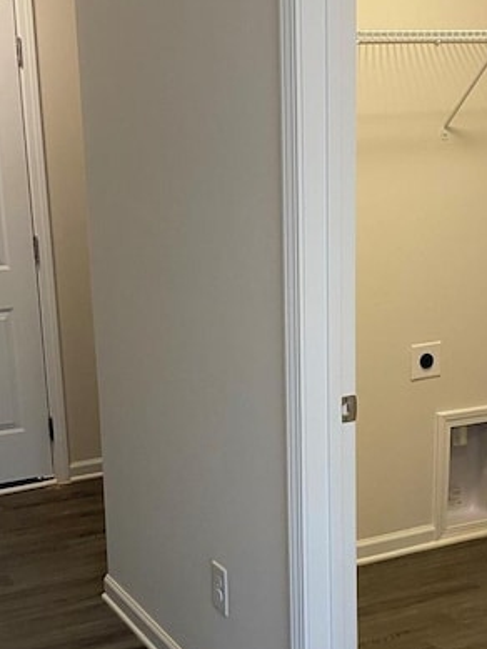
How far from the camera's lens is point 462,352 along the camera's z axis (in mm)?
3815

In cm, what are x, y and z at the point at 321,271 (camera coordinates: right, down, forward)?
(15, -10, 214)

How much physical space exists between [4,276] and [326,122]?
2.78 m

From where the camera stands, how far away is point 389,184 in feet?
11.8

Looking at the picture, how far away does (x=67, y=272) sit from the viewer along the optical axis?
4.72 metres

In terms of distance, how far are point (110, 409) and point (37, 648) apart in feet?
2.55

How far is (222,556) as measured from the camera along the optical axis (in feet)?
8.63

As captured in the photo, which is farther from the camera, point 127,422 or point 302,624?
point 127,422

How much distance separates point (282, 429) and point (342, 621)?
44 centimetres

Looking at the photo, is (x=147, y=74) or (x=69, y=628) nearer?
(x=147, y=74)

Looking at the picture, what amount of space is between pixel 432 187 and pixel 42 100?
182 centimetres

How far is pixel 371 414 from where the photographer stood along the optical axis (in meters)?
3.68

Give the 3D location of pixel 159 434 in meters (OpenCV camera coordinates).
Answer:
(-0.24, 0.31, 2.96)

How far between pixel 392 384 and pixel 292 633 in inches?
60.9

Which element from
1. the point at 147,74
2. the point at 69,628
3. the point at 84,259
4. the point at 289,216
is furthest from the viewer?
the point at 84,259

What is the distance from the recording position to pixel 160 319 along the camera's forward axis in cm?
286

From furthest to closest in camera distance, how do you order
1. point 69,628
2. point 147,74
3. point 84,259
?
point 84,259, point 69,628, point 147,74

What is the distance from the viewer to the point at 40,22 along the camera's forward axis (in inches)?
178

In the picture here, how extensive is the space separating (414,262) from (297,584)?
1.68 metres

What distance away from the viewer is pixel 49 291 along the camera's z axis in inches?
184

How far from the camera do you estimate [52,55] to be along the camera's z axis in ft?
15.0

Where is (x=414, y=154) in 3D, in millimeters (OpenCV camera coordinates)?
(572, -564, 3623)
